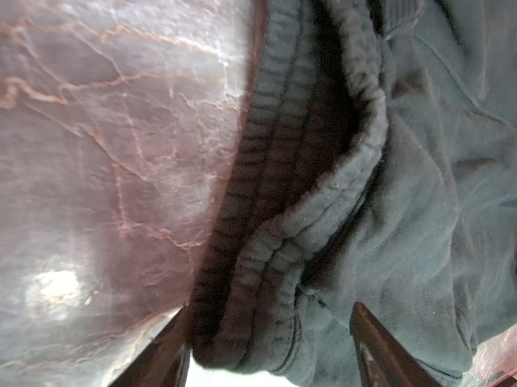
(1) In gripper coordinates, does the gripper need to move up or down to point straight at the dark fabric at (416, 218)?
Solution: Up.
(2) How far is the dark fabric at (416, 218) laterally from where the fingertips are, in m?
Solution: 0.080 meters to the right.
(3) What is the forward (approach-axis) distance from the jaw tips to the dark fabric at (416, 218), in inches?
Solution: About 1.5 inches.
